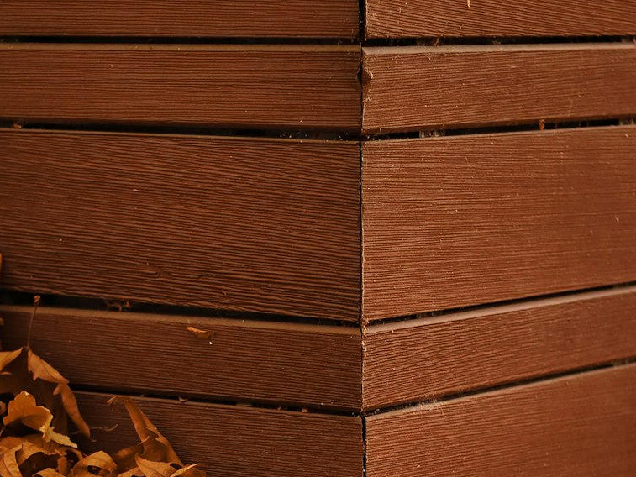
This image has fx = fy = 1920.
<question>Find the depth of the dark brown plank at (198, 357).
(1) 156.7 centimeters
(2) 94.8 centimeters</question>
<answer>1</answer>
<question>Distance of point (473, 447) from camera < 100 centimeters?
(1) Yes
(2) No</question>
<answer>2</answer>
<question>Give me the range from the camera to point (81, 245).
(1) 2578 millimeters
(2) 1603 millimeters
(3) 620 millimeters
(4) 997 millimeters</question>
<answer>2</answer>
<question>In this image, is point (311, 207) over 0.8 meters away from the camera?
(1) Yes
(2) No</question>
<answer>1</answer>
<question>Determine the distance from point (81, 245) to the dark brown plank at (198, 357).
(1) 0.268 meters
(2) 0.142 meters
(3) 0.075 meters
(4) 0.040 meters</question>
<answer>2</answer>
